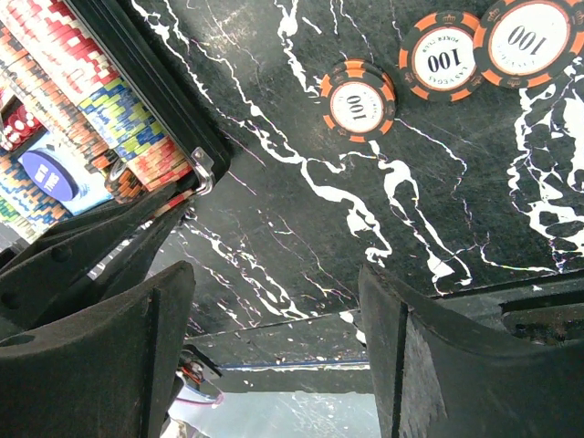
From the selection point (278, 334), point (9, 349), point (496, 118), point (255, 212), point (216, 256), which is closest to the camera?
point (9, 349)

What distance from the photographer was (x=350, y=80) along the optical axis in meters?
0.195

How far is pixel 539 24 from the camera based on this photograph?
15.1cm

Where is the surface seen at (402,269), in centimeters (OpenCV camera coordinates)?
(7.8, 3.5, 27.6)

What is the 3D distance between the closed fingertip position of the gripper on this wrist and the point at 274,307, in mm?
241

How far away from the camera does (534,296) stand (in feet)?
0.807

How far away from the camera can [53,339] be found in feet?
0.244

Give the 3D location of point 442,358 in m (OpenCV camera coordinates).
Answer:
(0.026, 0.024, 0.069)

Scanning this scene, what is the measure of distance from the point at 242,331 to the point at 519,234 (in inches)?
12.41

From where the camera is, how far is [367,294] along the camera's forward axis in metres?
0.133

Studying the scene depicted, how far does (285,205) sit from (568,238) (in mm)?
170

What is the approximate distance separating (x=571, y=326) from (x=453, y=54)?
19.0 centimetres

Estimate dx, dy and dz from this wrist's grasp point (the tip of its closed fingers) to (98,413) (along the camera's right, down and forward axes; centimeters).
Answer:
(-3.1, 1.9, -7.2)

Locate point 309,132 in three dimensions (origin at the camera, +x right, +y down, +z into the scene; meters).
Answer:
(0.010, -0.051, 0.233)

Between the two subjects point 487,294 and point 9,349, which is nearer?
point 9,349

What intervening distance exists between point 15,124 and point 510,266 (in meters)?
0.364

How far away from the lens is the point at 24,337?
0.079 metres

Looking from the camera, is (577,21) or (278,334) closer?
(577,21)

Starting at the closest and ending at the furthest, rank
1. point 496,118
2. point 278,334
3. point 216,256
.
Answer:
1. point 496,118
2. point 216,256
3. point 278,334

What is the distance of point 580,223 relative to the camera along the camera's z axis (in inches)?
7.92

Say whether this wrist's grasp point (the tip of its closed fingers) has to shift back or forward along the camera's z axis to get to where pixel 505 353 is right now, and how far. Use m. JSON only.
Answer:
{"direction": "back", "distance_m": 0.097}

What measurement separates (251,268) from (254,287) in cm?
2.8

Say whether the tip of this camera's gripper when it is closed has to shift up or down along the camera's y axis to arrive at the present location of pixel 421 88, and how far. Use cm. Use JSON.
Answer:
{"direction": "up", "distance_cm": 8.1}

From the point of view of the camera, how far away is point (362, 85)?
0.194m

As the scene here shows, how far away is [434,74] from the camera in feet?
0.592

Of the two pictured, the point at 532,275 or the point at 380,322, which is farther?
the point at 532,275

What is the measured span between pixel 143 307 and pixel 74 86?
0.172 meters
